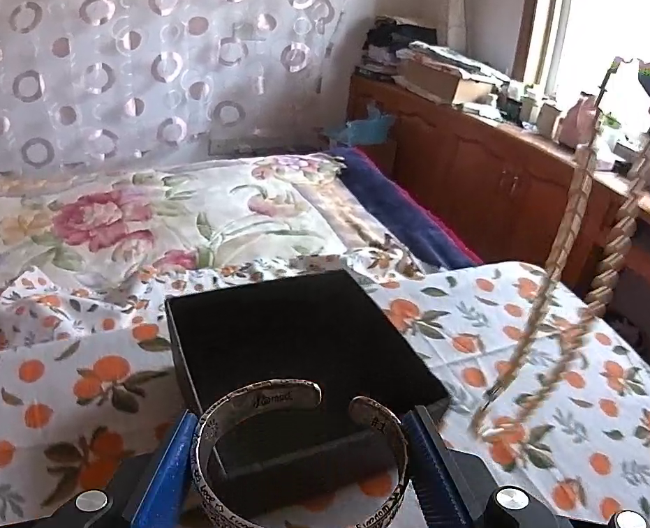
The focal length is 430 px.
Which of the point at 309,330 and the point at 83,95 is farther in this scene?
the point at 83,95

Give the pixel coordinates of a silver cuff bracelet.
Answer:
(304, 502)

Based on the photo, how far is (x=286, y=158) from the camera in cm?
143.9

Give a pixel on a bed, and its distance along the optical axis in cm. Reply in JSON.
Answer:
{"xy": [79, 252], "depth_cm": 85.6}

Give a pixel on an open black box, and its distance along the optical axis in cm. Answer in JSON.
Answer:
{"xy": [296, 349], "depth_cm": 29.5}

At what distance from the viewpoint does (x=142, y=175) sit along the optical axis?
1204 millimetres

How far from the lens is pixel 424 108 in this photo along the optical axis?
5.856 feet

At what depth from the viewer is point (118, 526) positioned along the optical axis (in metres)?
0.065

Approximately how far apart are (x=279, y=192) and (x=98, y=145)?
1.125m

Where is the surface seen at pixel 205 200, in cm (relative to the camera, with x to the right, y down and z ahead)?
(-31.6, -17.4, 111.3)

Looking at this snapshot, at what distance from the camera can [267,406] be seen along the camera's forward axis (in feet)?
0.433

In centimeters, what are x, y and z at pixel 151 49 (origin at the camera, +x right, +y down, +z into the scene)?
(-75.5, -98.9, 165.2)

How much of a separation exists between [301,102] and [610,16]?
159.4 cm

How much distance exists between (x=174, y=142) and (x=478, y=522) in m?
2.123

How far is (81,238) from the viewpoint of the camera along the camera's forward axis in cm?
89.8

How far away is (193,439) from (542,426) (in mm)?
271

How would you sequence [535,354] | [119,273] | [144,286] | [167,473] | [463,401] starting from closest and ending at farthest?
1. [167,473]
2. [463,401]
3. [535,354]
4. [144,286]
5. [119,273]

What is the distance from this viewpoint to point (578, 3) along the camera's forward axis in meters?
1.480

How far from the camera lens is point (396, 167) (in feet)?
6.599
